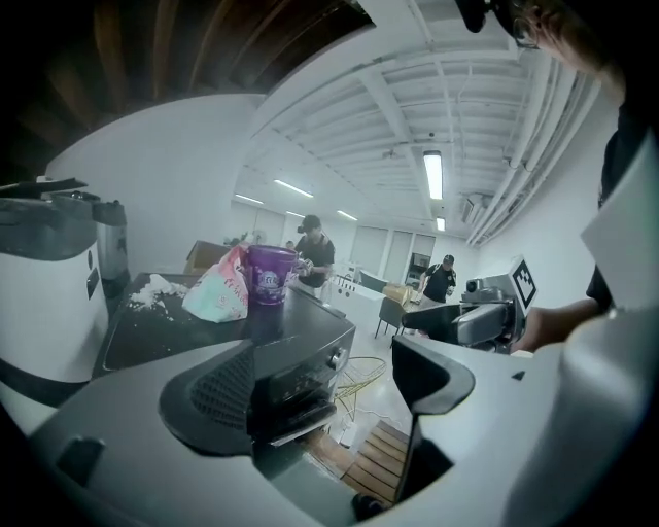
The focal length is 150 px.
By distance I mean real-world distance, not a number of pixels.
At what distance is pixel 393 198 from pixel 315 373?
3914mm

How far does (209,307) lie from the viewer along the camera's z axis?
0.267 meters

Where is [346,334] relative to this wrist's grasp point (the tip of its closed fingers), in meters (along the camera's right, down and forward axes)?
(0.049, 0.139, 0.290)

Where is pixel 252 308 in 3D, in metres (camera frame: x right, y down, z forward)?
(-0.209, 0.128, 0.411)

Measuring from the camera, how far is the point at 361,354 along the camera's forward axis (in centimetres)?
189.3

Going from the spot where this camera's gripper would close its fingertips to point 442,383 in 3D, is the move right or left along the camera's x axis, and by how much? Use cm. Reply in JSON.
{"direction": "right", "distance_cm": 5.0}

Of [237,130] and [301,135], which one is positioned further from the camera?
[301,135]

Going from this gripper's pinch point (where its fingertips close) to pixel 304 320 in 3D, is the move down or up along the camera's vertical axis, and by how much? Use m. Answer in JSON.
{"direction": "down", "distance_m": 0.108}

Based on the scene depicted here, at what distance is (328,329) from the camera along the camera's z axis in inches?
15.73

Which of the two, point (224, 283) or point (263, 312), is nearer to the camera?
point (224, 283)

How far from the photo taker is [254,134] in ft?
5.287

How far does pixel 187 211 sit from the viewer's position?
1.014 meters

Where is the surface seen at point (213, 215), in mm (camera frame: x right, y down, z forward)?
(-1034, -444, 1218)

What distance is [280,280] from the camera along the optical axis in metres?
0.464

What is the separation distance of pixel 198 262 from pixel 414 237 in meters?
5.428

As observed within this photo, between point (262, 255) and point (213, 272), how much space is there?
0.146 m

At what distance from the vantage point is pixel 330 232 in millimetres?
5400

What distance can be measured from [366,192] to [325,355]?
3.887m

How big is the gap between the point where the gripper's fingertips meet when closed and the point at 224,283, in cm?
30.7

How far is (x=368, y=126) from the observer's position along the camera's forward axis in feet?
4.785

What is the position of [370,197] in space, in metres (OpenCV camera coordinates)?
(1.140, -1.714, 3.723)

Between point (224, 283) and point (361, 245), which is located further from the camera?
point (361, 245)

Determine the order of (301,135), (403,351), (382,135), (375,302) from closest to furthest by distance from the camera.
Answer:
(403,351), (382,135), (301,135), (375,302)

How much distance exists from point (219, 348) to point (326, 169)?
330.9 cm

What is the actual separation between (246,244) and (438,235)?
560.1cm

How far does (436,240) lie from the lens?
438.7 cm

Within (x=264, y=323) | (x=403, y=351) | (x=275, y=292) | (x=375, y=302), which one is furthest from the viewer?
(x=375, y=302)
